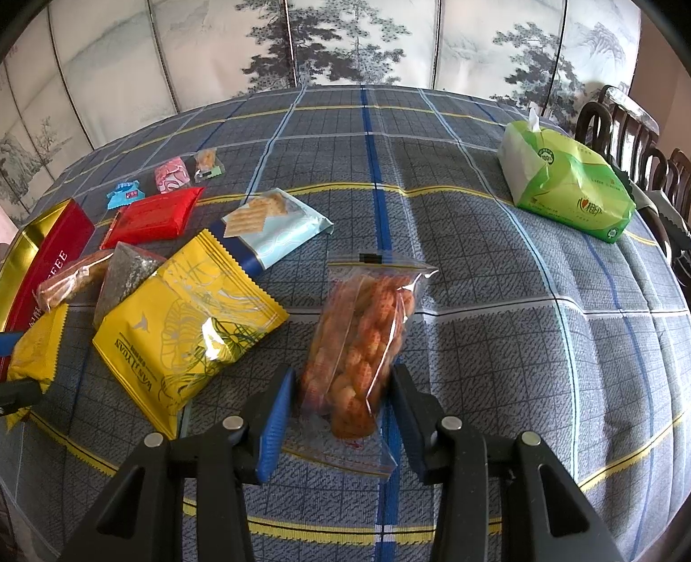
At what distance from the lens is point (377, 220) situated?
0.186 meters

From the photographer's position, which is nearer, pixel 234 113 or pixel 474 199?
pixel 474 199

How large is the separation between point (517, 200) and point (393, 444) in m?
0.210

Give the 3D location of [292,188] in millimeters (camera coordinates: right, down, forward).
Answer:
(-43, -76, 213)

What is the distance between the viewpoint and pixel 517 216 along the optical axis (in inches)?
7.26

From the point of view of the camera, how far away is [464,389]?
114mm

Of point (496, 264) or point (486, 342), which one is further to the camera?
point (496, 264)

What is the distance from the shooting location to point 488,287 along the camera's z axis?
14.2 centimetres

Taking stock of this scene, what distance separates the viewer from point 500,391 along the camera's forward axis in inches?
4.21

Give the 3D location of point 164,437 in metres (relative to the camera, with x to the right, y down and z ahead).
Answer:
(-0.055, 0.047, 0.060)

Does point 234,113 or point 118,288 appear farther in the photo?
point 234,113

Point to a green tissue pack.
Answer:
(565,185)

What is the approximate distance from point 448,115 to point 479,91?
759 mm

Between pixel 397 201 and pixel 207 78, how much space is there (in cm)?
100.0

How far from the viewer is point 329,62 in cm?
69.8

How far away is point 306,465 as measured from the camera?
0.330 feet

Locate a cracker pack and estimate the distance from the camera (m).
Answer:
[274,230], 0.162 m

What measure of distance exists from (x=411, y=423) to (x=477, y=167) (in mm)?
250

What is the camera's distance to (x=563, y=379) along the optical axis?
10.0cm
